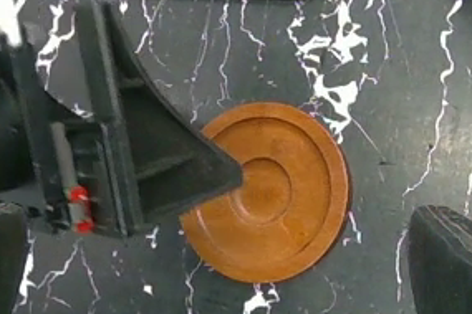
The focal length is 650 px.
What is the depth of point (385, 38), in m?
0.39
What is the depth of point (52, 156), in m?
0.28
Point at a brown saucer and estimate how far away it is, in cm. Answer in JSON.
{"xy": [267, 232], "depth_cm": 39.0}
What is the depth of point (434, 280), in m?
0.13
